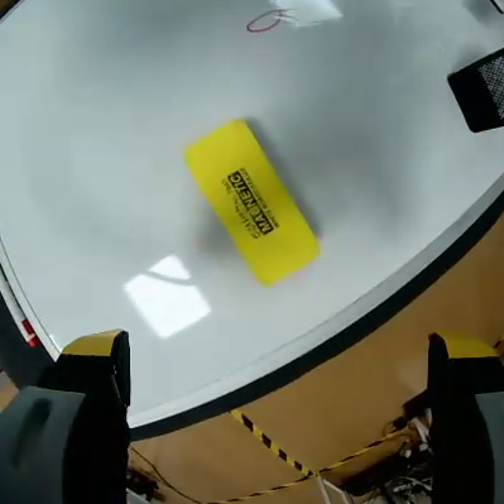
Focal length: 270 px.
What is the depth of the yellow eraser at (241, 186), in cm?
18.1
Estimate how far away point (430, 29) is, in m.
0.217
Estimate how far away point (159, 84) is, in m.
0.182
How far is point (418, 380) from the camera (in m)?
1.150
